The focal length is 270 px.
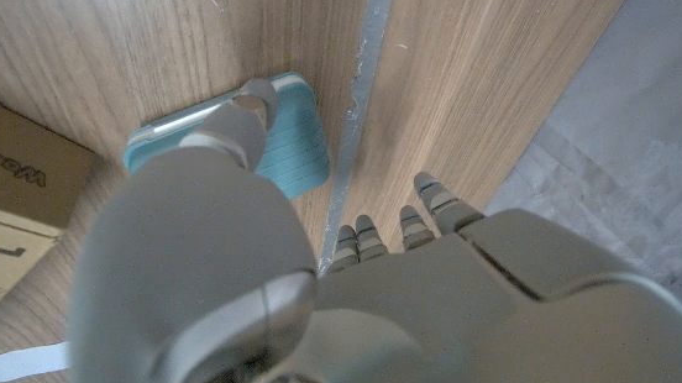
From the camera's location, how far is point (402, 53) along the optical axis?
21.7cm

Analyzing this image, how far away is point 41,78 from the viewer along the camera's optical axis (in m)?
0.146

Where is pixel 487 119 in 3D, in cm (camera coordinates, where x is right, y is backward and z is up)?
(16.2, -30.6, 7.3)

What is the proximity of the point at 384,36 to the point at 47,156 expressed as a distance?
0.725ft

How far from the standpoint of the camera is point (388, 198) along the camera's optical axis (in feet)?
1.081

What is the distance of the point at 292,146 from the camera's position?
6.95 inches

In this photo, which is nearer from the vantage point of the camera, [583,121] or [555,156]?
[583,121]

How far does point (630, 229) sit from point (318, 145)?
32.3 cm

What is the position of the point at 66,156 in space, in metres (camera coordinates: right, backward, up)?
(-0.163, -0.160, 0.019)

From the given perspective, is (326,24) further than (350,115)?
No

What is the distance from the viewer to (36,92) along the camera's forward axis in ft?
0.488

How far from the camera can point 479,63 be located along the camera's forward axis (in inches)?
9.95

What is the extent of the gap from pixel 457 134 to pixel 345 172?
0.434ft

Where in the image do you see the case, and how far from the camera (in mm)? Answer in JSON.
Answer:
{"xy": [281, 143], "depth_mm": 172}

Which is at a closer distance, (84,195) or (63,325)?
(84,195)

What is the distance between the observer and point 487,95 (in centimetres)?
28.2

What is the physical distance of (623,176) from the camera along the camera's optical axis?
0.281m

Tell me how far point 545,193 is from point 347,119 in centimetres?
28.9
